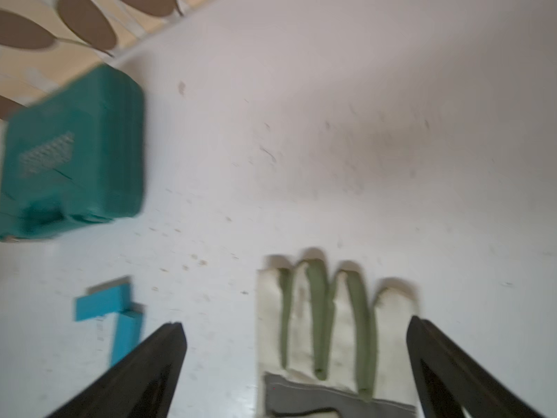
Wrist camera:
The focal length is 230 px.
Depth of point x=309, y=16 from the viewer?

Close to 0.270 meters.

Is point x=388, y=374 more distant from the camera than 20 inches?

no

